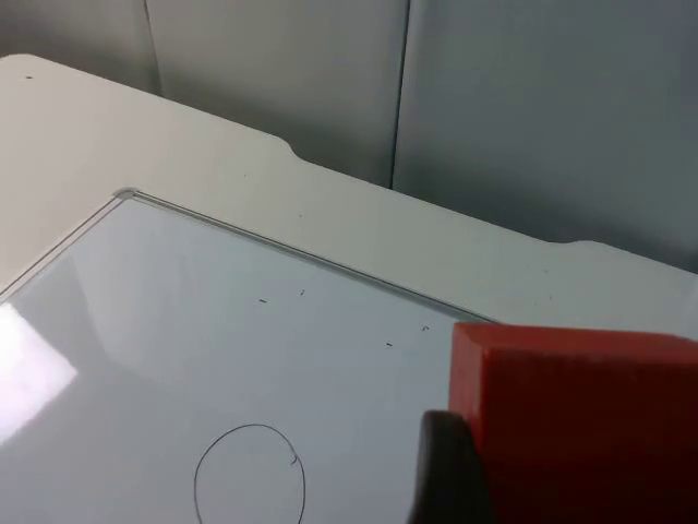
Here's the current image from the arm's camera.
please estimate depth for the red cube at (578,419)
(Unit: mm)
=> 106 millimeters
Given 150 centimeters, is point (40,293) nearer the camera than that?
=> Yes
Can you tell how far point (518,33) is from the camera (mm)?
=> 698 millimeters
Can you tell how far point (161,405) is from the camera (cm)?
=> 59 centimeters
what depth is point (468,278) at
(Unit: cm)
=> 73 centimeters
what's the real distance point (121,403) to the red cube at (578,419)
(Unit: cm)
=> 55 centimeters
